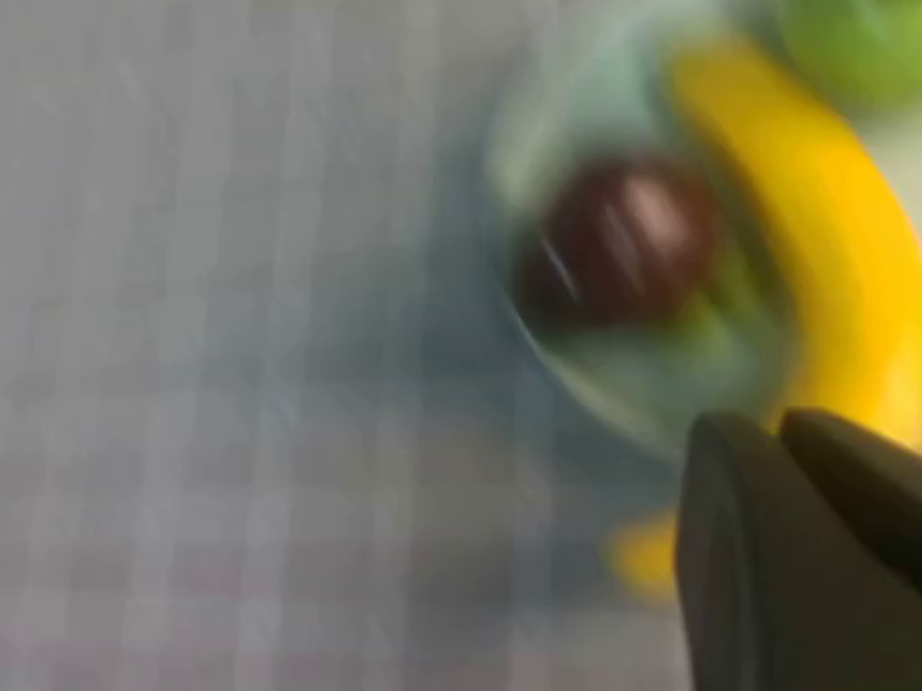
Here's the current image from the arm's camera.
### Looking at a transparency of this image from its reverse side, is the banana to the right or left?
Left

### Does the banana appear somewhere other than right of the photo's centre?
No

